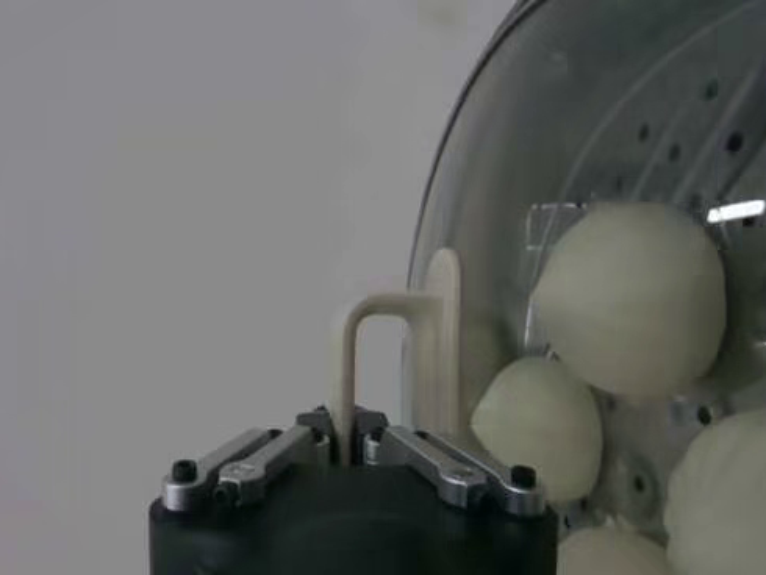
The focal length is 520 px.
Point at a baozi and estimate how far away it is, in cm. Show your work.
Location: (630, 297)
Opposite edges: (595, 386), (676, 211)
Apparent size = √((676 - 595)² + (386 - 211)²) = 193 px
Real size ≈ 7.2 cm
Depth = focal length × real size / apparent size = 520 × 7.2 / 193 = 19.4 cm
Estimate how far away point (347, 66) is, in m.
0.519
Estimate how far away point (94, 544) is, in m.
0.489
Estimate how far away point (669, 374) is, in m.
0.182
